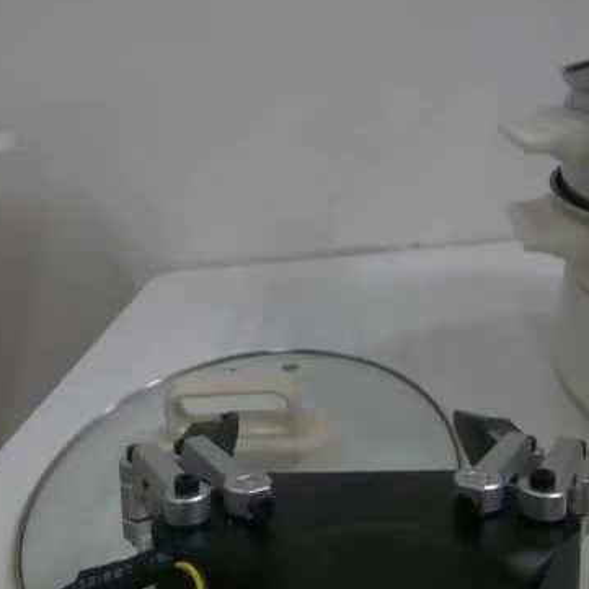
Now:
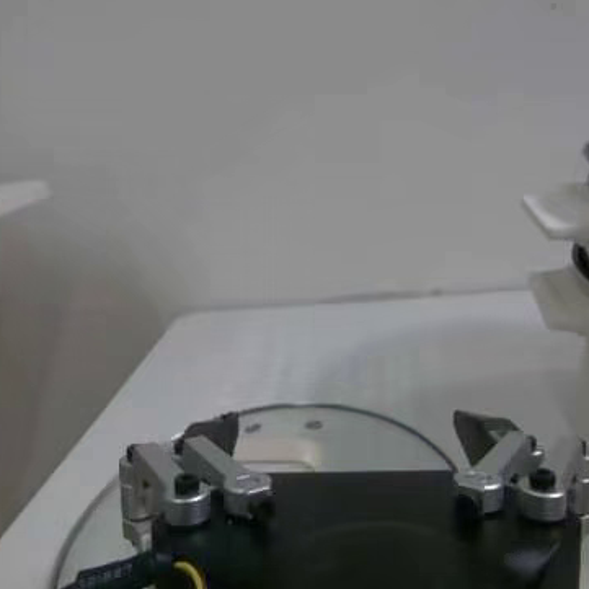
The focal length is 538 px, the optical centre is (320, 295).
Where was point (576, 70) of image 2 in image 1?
[555, 13]
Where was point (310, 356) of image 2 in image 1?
[288, 308]
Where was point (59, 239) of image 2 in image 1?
[28, 197]
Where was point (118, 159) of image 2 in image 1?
[87, 111]
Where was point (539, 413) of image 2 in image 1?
[517, 352]
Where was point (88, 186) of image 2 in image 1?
[57, 141]
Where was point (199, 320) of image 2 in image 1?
[175, 278]
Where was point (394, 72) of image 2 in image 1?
[370, 16]
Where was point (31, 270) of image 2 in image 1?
[0, 230]
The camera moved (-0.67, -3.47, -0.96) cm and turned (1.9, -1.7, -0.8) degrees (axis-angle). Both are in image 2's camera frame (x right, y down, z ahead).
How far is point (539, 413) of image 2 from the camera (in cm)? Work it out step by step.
In image 1: (517, 352)
Lens distortion: small
Without the rotation = (517, 352) rotated by (-1.9, 1.7, 0.8) degrees = (535, 374)
Disparity in y = 374 - 413 = -39 px
Pixels from centre = 374 - 295 = 79 px
Depth = (focal length · move down - pixels from centre · move ahead) / disparity = (538 · (-3.47) - 79 · (-0.96)) / (-39) = (-1866.86 - (-75.84)) / (-39) = -1791.02 / (-39) = 45.9 cm
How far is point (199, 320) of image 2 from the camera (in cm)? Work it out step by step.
In image 1: (175, 278)
Lens distortion: small
Without the rotation = (175, 278) rotated by (-1.9, 1.7, 0.8) degrees = (192, 294)
Disparity in y = 294 - 320 = -26 px
Pixels from centre = 294 - 295 = -1 px
Depth = (focal length · move down - pixels from centre · move ahead) / disparity = (538 · (-3.47) - (-1) · (-0.96)) / (-26) = (-1866.86 - 0.96) / (-26) = -1867.82 / (-26) = 71.8 cm
